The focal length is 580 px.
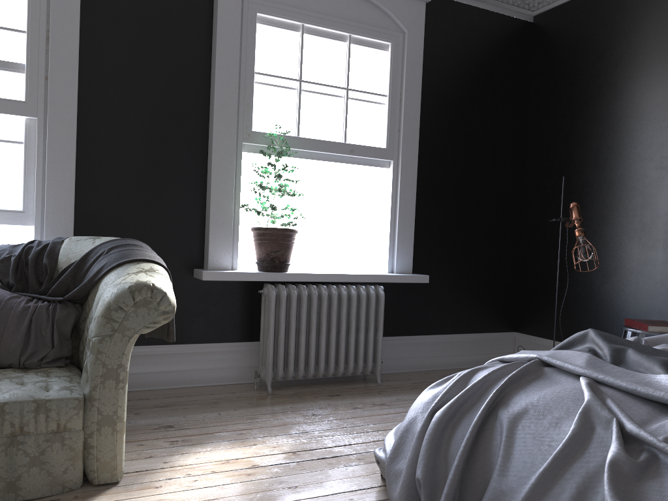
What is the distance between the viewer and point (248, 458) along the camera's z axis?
3.07 m

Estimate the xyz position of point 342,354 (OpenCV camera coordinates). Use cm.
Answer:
(7, 74, 463)

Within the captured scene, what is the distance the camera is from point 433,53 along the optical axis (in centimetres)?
532

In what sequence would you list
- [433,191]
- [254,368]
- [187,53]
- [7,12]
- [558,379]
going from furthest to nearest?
[433,191] > [254,368] > [187,53] > [7,12] > [558,379]

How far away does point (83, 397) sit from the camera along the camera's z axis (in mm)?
2646

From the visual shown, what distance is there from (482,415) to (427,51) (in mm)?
3967

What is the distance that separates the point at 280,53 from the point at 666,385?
3.64 m

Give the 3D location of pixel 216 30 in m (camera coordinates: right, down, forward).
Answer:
(-0.88, -1.73, 4.32)

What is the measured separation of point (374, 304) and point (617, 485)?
3.10 m

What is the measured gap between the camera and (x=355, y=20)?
4.85 m

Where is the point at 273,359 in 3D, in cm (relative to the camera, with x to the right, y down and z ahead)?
(-48, 77, 457)

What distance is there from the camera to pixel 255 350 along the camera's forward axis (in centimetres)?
469

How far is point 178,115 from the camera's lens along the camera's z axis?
14.3ft

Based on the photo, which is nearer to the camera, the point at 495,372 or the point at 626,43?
the point at 495,372

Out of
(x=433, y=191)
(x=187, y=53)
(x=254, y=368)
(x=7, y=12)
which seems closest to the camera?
(x=7, y=12)

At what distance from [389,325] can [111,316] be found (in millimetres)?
3055

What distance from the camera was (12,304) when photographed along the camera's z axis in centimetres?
305

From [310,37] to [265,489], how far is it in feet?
11.5

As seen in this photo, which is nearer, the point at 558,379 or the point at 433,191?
the point at 558,379

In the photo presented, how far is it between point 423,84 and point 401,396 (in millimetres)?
2805

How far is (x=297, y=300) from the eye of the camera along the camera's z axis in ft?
15.0

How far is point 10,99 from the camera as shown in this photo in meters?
3.77

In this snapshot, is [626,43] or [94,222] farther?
[626,43]
